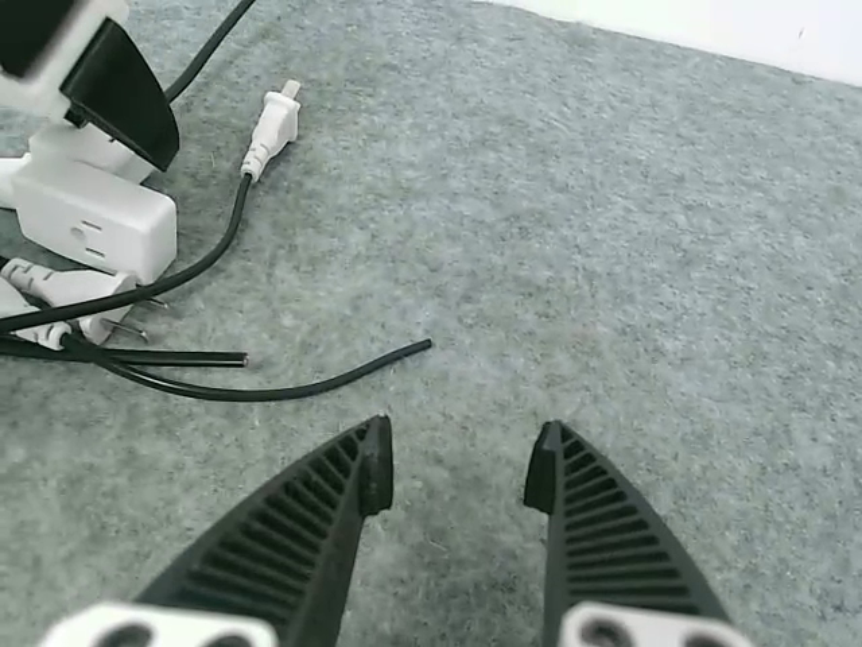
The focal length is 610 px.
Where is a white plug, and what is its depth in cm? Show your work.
Location: (278, 123)
Edge pixels: (256, 125), (295, 139)
Size in pixels = √((295 − 256)² + (139 − 125)²) = 41 px
Real size ≈ 1.9 cm
Depth = focal length × real size / size in pixels = 610 × 1.9 / 41 = 28.3 cm
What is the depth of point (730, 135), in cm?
33.4
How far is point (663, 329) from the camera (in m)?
0.24
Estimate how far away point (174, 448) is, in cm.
18.3
